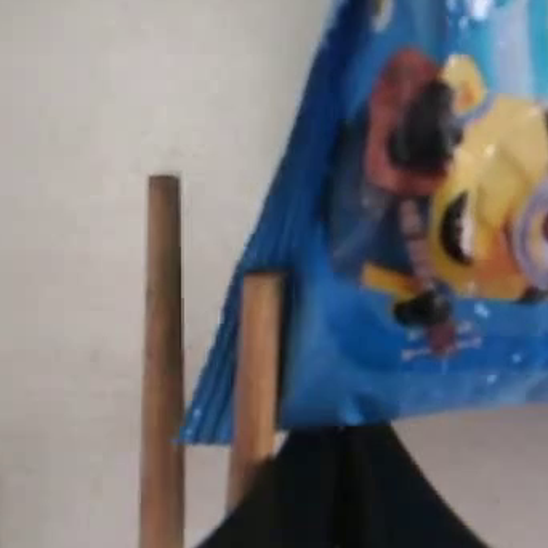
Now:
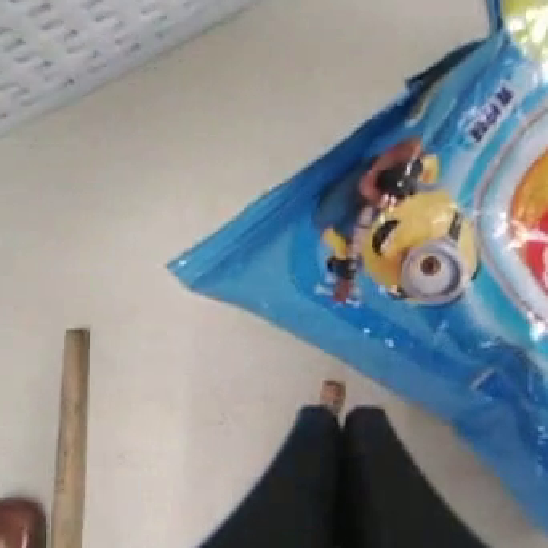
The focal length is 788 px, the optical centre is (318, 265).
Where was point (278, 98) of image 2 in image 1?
out of view
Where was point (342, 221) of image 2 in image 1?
moved
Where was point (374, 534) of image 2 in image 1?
on the gripper
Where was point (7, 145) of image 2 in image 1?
out of view
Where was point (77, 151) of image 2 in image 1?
out of view
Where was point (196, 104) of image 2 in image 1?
out of view
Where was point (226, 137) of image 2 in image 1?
out of view
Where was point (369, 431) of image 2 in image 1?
on the gripper
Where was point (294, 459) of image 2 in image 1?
on the gripper
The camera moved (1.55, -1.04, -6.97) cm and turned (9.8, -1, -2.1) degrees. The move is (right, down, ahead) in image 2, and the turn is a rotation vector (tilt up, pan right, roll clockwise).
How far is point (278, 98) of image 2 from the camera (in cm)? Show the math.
Match in image 1: out of view, so can't triangulate
Depth by eye ≈ 20.7 cm
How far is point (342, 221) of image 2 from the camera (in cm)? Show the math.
Match in image 1: it moved, so can't triangulate
Depth by eye ≈ 16.0 cm
